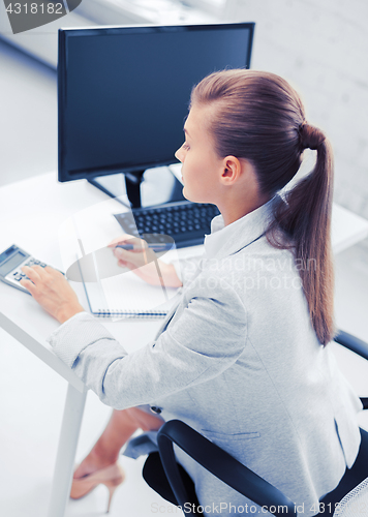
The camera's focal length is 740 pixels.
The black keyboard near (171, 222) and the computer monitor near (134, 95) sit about 25 cm from each other.
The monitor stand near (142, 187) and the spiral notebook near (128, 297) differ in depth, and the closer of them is the spiral notebook.
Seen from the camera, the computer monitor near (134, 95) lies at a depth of 141 cm.
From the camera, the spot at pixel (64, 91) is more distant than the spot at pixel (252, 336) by 26 cm.
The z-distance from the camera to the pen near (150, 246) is 138 cm.
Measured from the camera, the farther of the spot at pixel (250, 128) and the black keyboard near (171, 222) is the black keyboard near (171, 222).
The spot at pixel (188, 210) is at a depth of 148 cm.
